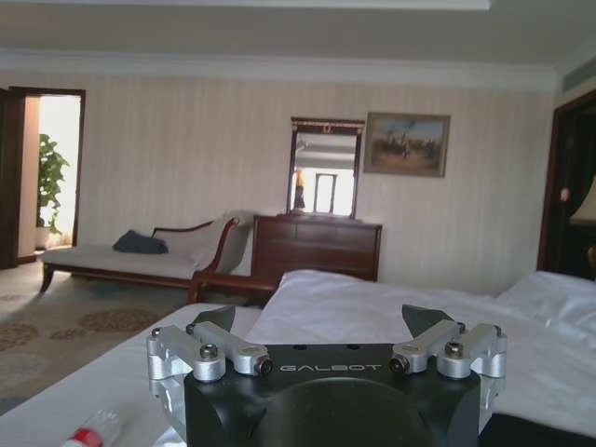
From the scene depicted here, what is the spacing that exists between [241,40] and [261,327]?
123.01 inches

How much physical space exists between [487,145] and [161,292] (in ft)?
11.476

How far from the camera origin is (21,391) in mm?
1674

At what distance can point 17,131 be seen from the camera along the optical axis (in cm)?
399.8

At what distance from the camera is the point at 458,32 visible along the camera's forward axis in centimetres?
294.0

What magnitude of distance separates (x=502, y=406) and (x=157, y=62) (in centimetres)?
423.2

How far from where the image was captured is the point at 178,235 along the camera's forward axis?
3786mm

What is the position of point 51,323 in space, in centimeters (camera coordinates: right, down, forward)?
(-171.5, 67.0, 253.0)

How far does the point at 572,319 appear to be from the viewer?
128.2cm

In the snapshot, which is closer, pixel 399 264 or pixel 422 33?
pixel 422 33

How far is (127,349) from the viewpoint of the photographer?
1.186 m

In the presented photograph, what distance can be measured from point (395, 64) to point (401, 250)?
1.841m

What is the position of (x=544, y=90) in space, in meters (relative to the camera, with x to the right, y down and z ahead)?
(2.330, -1.296, 3.461)

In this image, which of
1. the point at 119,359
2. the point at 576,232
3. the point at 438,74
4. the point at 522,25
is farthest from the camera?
the point at 438,74

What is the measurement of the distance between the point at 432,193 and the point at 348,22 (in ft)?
5.683

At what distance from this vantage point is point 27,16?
322.0 cm

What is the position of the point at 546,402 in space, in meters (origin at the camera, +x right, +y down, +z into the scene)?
(0.470, 0.334, 0.692)

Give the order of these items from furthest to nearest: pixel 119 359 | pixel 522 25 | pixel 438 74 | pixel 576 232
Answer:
pixel 438 74, pixel 576 232, pixel 522 25, pixel 119 359

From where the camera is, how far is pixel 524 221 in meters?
3.521

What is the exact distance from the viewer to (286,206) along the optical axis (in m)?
3.726

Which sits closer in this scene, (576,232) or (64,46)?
(576,232)

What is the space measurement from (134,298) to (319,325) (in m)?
2.800

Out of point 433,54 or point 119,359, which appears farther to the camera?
point 433,54
